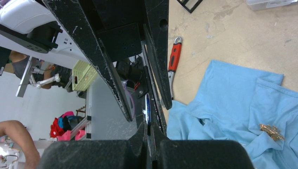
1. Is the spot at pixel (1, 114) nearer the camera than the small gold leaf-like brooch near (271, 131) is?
No
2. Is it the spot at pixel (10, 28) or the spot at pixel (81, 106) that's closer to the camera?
The spot at pixel (10, 28)
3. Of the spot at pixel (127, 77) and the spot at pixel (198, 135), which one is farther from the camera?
The spot at pixel (127, 77)
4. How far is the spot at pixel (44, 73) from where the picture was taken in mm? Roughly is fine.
1243 mm
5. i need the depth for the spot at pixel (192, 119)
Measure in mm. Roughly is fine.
410 mm
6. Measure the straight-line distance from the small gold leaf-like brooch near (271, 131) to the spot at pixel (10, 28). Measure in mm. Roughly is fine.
571 mm
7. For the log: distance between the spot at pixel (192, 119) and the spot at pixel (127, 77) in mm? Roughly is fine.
313 mm
